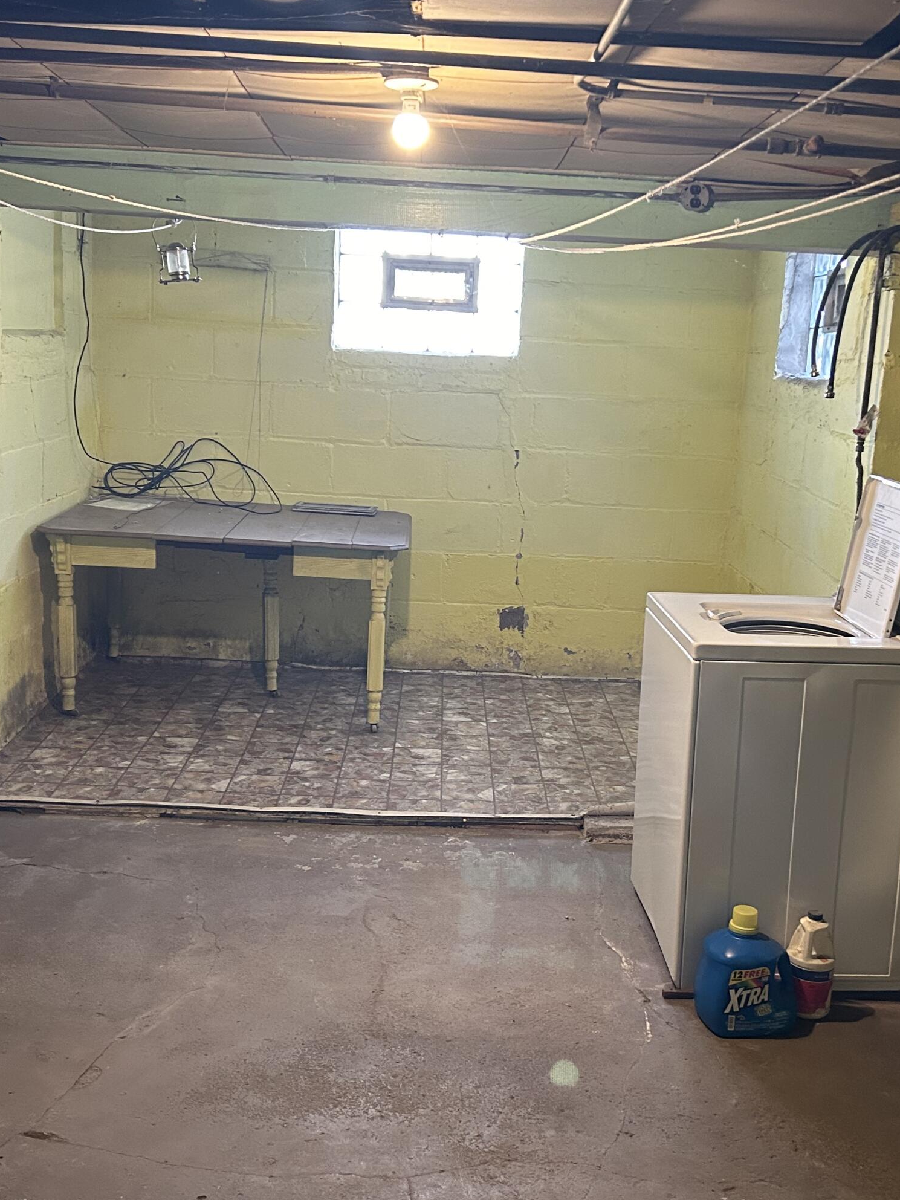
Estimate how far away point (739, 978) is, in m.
3.225
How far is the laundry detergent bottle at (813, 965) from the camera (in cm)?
338.1
